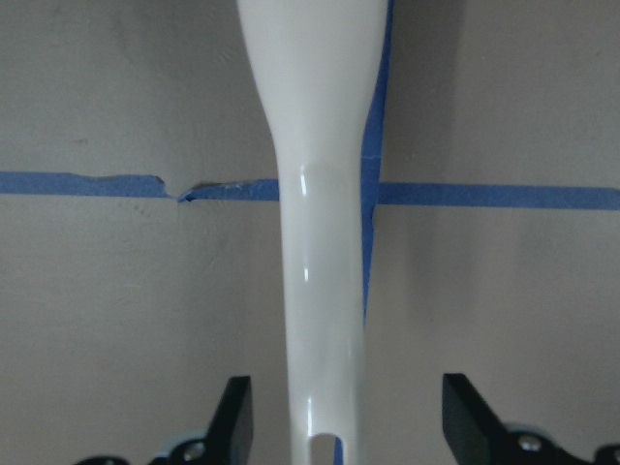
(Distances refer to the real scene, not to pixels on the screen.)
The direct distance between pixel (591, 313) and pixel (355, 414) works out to 0.143 m.
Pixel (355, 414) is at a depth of 0.131 m.
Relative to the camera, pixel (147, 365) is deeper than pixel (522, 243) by 0.038 m.
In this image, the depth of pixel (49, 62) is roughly 0.165 m.
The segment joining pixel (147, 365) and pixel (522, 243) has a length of 0.191 m.
